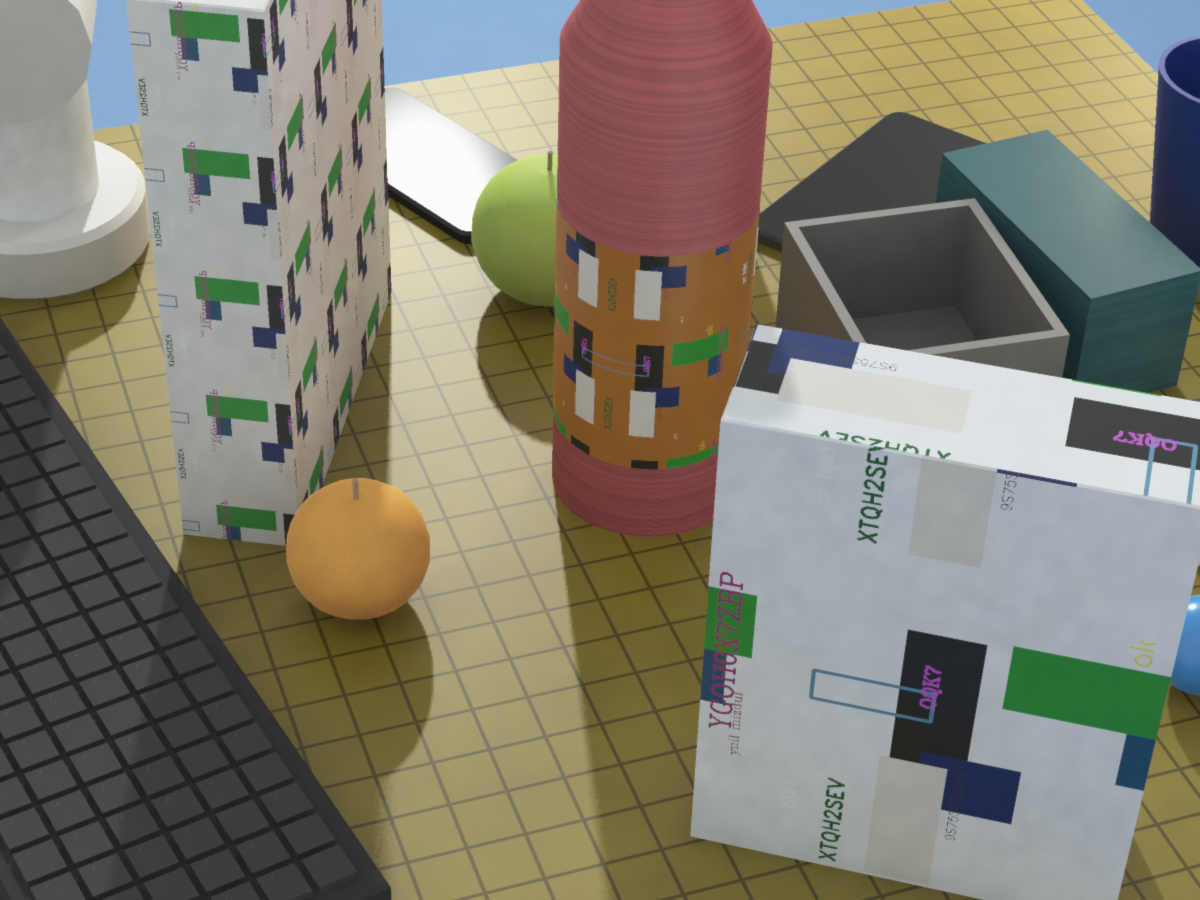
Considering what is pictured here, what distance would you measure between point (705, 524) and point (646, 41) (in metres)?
0.253

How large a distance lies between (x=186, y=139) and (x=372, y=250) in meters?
0.232

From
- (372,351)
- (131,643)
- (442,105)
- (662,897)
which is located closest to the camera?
(662,897)

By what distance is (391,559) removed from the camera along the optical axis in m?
1.034

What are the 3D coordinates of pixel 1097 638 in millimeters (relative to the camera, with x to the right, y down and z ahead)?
(175, 66, 856)

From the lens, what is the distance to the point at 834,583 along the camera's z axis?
872 millimetres

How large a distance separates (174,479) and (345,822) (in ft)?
0.805

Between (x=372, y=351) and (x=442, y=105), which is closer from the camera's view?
(x=372, y=351)

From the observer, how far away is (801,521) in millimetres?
858

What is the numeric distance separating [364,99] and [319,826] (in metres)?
0.364

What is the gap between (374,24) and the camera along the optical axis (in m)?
1.144

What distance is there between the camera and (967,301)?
1.241 m

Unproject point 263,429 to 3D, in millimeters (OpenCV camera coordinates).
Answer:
(-147, -9, 1062)

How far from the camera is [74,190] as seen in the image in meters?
1.243

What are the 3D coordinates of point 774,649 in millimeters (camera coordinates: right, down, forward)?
(64, 74, 899)

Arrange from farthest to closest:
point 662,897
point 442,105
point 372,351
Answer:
point 442,105, point 372,351, point 662,897

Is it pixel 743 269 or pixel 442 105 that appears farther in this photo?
pixel 442 105

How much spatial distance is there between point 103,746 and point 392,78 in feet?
5.768

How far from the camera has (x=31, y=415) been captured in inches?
45.13

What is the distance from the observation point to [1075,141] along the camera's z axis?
4.578 ft

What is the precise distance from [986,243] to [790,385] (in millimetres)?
380

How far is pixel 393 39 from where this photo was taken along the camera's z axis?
2725 mm
